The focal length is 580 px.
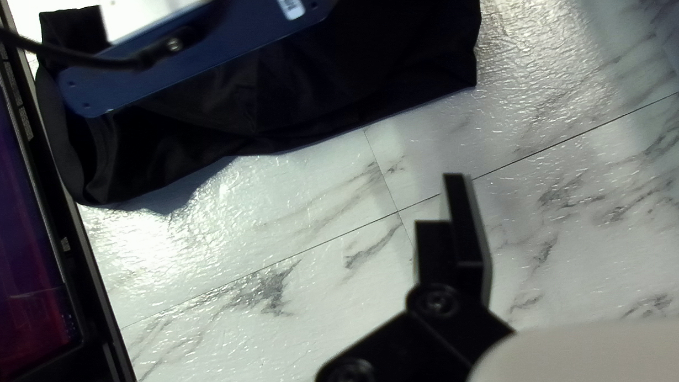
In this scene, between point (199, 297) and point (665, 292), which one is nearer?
point (665, 292)

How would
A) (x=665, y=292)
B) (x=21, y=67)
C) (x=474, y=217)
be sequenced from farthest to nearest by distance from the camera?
(x=21, y=67) → (x=665, y=292) → (x=474, y=217)

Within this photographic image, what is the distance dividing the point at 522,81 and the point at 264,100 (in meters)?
0.259

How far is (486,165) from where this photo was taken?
56.8 cm

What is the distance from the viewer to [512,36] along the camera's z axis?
1.894 feet

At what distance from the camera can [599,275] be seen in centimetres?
53.8

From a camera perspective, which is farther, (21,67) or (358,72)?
(21,67)

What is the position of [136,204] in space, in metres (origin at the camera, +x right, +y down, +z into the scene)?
(-0.208, 0.014, 0.620)

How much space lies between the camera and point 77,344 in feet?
1.993

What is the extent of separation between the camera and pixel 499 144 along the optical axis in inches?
22.34

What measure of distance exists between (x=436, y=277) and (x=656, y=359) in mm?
51

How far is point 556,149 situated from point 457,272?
1.609 feet

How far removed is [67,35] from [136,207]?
179 mm

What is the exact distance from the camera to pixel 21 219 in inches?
25.10

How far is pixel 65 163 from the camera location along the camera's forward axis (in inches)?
23.93

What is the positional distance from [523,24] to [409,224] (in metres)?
0.234

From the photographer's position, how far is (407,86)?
0.580 m

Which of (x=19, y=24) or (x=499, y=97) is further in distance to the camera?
(x=19, y=24)

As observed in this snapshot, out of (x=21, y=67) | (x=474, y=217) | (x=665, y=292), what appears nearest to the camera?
(x=474, y=217)

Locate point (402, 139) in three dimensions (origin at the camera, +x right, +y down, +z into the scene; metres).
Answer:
(0.064, -0.052, 0.584)

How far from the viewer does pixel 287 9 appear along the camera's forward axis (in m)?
0.299

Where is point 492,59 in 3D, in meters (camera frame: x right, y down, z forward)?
(0.155, -0.133, 0.578)

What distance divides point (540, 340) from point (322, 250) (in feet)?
1.678
